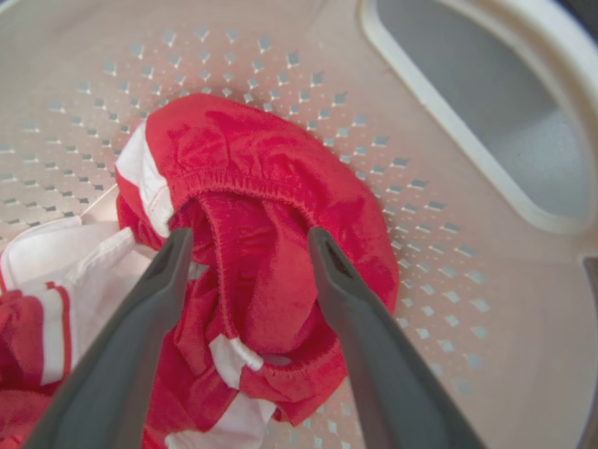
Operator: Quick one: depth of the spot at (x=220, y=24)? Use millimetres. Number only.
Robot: 116
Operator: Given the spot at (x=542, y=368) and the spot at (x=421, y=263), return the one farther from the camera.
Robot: spot at (x=421, y=263)
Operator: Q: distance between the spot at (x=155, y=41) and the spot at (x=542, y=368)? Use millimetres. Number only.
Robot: 194
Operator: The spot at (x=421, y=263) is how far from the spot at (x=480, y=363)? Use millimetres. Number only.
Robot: 49
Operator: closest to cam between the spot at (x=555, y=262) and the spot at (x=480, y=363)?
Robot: spot at (x=555, y=262)
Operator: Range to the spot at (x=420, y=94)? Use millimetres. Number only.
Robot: 102
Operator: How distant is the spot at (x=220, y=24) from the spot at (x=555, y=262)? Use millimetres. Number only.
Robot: 149
